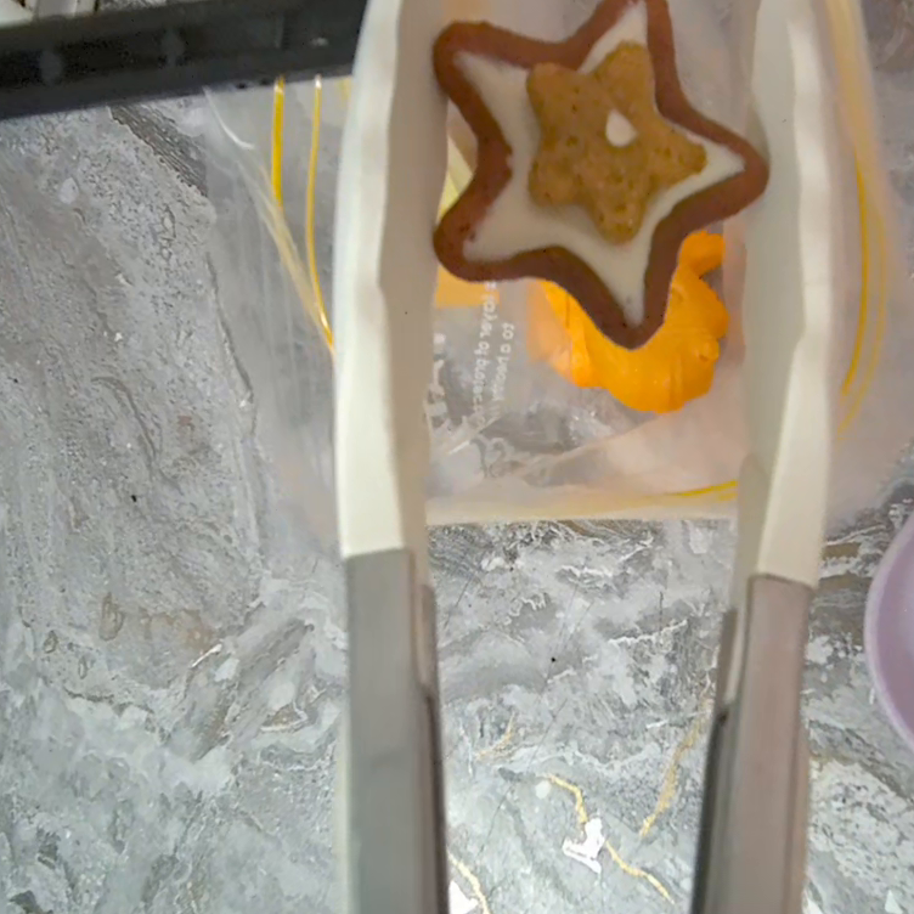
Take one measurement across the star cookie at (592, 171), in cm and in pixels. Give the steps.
Physical span ≈ 4.1 cm
Edge pixels: (560, 41), (635, 346)
Span in the image = √((635 - 560)² + (346 - 41)²) = 314 px
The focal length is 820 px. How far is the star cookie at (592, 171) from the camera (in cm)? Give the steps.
Depth = focal length · physical span / span in the image = 820 · 4.1 / 314 = 10.7 cm
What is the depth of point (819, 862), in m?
0.206
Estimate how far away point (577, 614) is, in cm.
23.7
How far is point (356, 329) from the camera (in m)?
0.082
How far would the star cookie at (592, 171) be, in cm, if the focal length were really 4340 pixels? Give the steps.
Depth = focal length · physical span / span in the image = 4340 · 4.1 / 314 = 56.7 cm
